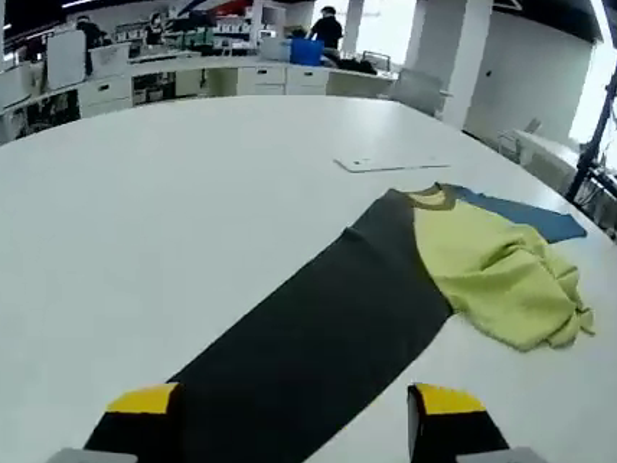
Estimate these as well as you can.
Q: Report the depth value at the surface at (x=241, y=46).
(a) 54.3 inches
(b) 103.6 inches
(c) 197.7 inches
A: c
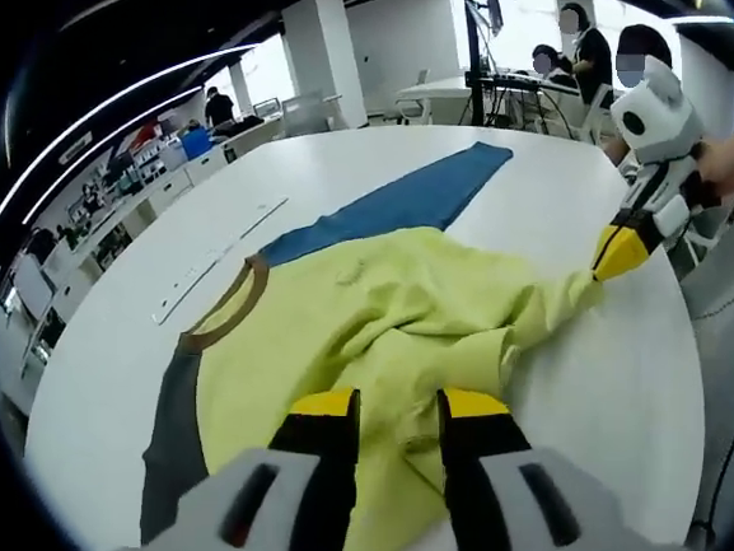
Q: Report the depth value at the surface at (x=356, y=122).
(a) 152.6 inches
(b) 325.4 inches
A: a
